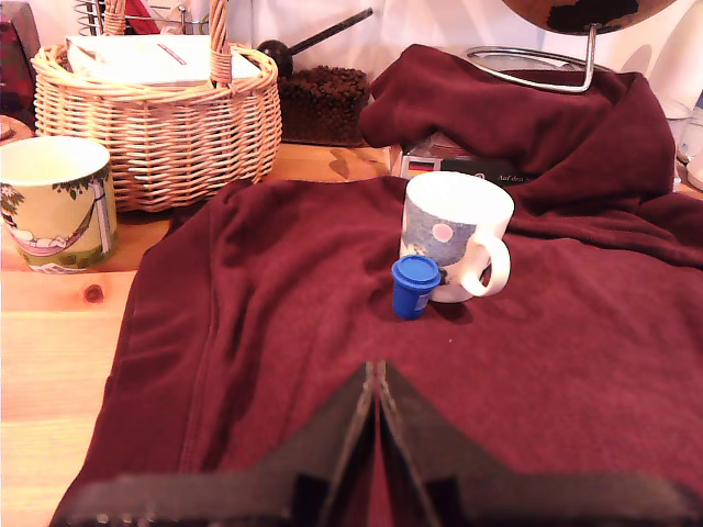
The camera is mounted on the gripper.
Point x=36, y=139 has a depth from the camera of 0.368 m.
Point x=602, y=101 has a depth from the camera of 0.494 m.
Point x=614, y=379 has a depth from the camera of 0.353 m.
